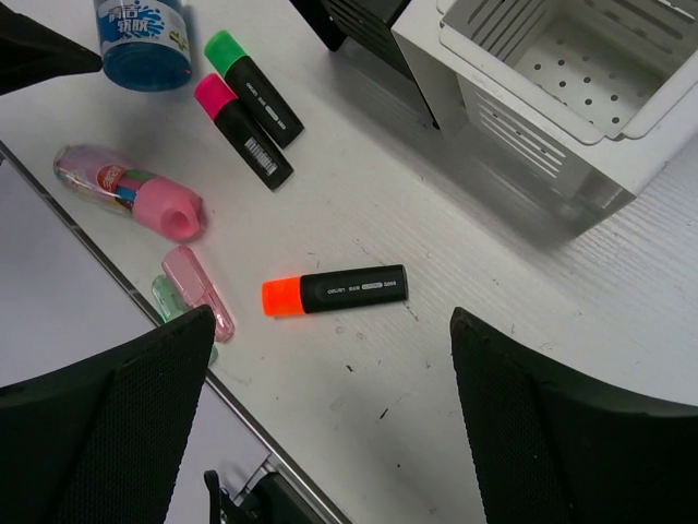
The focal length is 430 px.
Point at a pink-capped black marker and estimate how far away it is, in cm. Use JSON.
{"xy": [221, 104], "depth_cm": 32.5}
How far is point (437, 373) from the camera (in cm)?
28.0
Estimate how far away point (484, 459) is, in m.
0.11
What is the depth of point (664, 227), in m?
0.24
